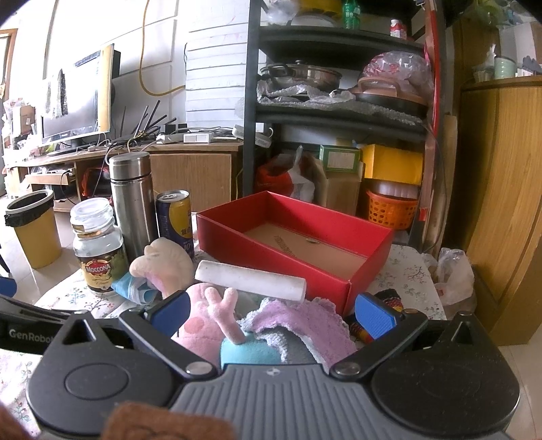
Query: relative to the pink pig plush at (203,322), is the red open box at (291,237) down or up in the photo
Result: Up.
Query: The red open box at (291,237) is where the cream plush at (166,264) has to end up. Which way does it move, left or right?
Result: Right.
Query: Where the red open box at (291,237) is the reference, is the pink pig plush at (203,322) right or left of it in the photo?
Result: Left.
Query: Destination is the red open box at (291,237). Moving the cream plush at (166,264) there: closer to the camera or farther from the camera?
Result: Farther.
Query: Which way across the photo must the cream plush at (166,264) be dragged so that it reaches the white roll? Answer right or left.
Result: Right.
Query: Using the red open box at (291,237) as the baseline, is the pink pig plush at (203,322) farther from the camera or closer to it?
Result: Closer.
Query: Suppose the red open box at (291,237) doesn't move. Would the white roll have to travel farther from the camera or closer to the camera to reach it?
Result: Farther.
